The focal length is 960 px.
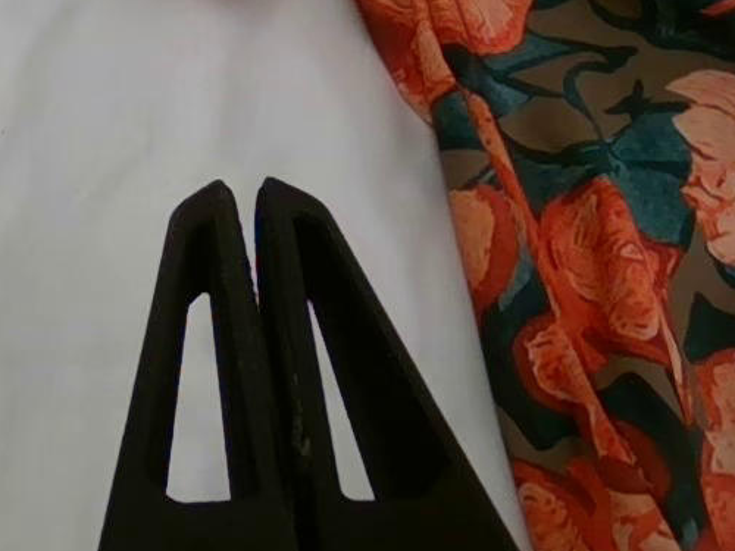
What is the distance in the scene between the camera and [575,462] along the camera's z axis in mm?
261

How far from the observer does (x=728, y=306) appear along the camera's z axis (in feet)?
0.975

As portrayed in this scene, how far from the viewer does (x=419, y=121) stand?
12.19 inches

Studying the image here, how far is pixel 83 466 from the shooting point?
0.258 metres

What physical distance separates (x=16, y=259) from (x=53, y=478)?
6.7 centimetres

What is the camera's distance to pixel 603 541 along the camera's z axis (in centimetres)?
25.2

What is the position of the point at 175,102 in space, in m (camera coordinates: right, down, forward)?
(-0.062, -0.056, 0.303)

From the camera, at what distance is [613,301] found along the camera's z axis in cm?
27.7

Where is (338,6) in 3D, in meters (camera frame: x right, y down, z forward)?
(-0.010, -0.091, 0.325)

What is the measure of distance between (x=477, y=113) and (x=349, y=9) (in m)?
0.067

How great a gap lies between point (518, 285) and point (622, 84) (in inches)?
3.54

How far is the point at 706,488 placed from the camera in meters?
0.265

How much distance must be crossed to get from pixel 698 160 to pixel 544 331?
0.274 feet

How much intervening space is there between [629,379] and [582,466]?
2.7cm

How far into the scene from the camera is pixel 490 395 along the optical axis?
0.908 feet

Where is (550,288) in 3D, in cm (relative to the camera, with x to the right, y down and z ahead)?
(4.8, 0.3, 27.7)

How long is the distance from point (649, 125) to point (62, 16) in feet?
0.629

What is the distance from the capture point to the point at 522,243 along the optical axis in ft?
0.912
